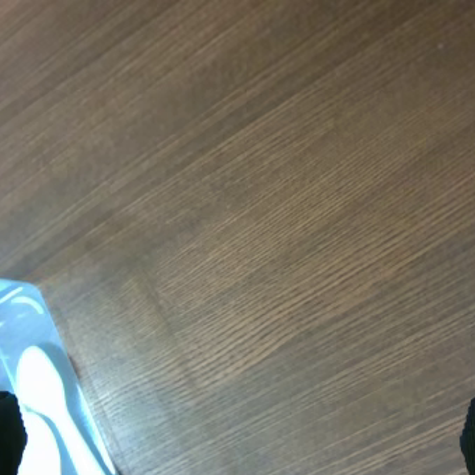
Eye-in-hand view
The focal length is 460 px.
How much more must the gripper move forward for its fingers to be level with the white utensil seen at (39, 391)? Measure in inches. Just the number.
7.2
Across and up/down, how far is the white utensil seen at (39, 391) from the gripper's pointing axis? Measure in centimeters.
left: 14.7; down: 15.7
